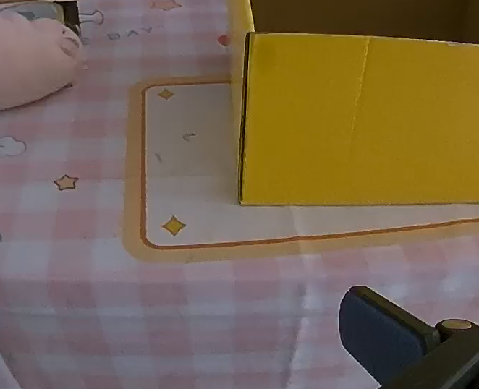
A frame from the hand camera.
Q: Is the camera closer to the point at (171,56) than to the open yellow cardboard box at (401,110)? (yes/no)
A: no
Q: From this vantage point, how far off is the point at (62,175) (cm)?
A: 35.9 cm
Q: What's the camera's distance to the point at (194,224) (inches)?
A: 13.1 in
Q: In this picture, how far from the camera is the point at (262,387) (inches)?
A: 14.7 in
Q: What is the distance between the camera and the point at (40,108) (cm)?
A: 42.2 cm
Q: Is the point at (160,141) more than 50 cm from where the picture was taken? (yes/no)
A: no
